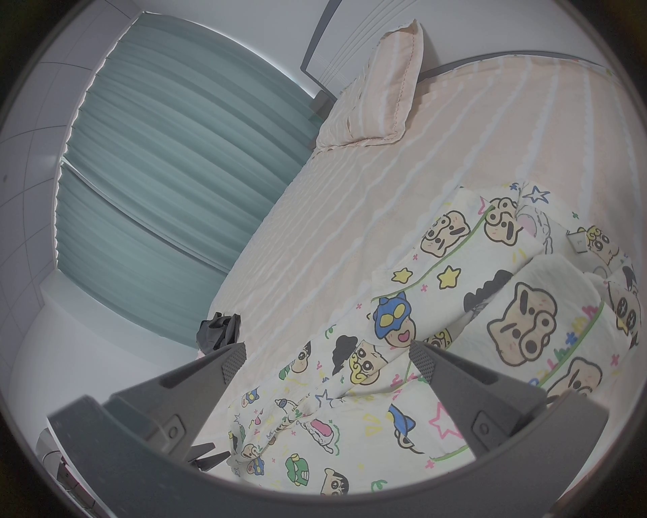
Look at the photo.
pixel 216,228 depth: 141 centimetres.
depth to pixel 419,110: 33 centimetres.
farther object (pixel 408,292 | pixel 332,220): Pixel 332,220.
